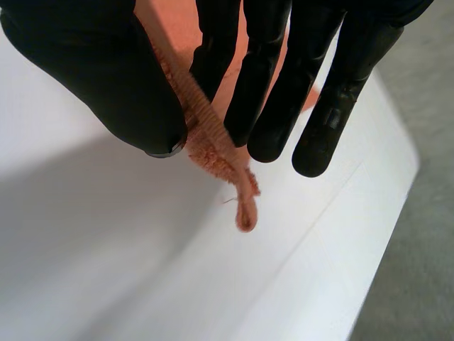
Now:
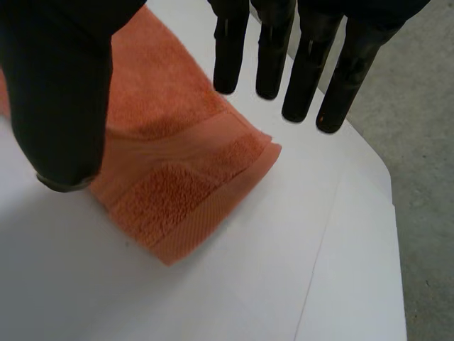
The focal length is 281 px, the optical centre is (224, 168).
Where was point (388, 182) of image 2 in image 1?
[412, 174]
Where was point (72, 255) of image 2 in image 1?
[168, 184]
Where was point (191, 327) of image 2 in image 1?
[224, 238]
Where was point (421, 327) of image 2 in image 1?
[407, 301]
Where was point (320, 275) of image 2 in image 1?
[315, 232]
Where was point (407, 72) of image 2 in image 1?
out of view
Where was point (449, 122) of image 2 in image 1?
out of view
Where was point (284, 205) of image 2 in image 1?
[302, 177]
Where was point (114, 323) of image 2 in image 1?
[185, 224]
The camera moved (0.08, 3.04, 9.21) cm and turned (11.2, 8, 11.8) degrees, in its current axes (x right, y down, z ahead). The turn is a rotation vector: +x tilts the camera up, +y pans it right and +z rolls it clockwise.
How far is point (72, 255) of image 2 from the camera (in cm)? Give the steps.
In image 1: (168, 184)
Lens distortion: small
Corrected for the turn = (168, 184) rotated by (-11.2, -8, -11.8) degrees = (134, 258)
Disparity in x = 134 - 72 = 62 px
Pixels from centre = 134 - 224 = -90 px
Depth = (focal length * move right - pixels from centre * move ahead) / disparity = (281 * 0.08 - (-90) * 9.21) / 62 = (22.48 - (-828.9)) / 62 = 851.38 / 62 = 13.7 cm
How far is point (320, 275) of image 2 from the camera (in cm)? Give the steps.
In image 1: (315, 232)
Lens distortion: small
Corrected for the turn = (315, 232) rotated by (-11.2, -8, -11.8) degrees = (294, 272)
Disparity in x = 294 - 320 = -26 px
Pixels from centre = 294 - 224 = 70 px
Depth = (focal length * move right - pixels from centre * move ahead) / disparity = (281 * 0.08 - 70 * 9.21) / (-26) = (22.48 - 644.7) / (-26) = -622.22 / (-26) = 23.9 cm
